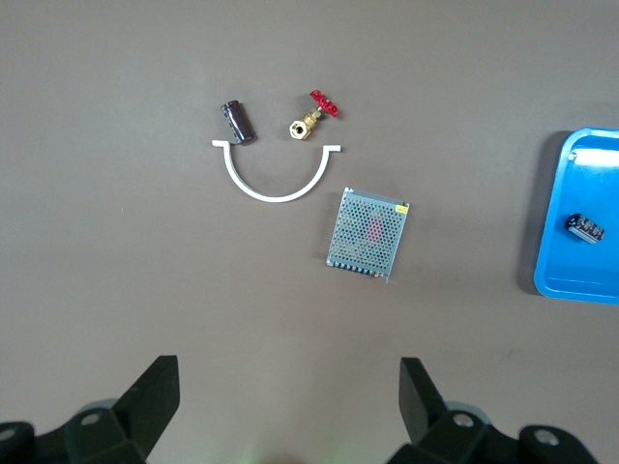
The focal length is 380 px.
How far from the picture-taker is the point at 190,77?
22.95 inches

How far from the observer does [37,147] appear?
0.612 m

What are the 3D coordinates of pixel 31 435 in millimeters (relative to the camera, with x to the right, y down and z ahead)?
(-80, 57, 106)

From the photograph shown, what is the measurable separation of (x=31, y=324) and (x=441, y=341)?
730 mm

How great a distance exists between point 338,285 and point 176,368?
1.617 ft

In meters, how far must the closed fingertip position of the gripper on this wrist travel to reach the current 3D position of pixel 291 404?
0.570

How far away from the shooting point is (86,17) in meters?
0.573

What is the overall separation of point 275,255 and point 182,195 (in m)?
0.182

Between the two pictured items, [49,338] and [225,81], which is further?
[49,338]

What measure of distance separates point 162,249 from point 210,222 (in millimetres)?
98

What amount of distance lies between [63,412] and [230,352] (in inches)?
13.76

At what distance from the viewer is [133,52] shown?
0.579m

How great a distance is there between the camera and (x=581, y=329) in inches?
24.87

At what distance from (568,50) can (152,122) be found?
0.646m

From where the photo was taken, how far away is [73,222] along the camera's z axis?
633mm

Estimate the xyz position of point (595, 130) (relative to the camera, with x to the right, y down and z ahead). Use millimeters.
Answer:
(414, -155, 544)

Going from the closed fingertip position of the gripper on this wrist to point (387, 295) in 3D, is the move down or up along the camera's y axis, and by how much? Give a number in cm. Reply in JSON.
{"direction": "down", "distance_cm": 3.8}

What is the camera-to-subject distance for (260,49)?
0.571 meters

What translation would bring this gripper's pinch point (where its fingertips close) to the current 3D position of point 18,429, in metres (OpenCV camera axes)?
(-0.071, -0.009, -0.061)

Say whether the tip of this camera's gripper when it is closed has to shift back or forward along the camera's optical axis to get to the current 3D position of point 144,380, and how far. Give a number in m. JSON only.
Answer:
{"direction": "back", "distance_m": 0.035}

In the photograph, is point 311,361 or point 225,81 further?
point 311,361

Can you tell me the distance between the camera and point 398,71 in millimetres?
569

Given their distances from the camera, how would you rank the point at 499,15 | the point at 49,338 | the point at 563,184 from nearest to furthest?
the point at 499,15, the point at 563,184, the point at 49,338

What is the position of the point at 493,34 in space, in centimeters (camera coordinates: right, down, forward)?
(27.0, -30.1, 55.4)

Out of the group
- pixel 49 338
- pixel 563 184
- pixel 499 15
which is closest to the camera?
pixel 499 15

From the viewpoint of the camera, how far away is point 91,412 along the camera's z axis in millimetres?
108

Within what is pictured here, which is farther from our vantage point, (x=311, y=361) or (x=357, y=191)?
(x=311, y=361)
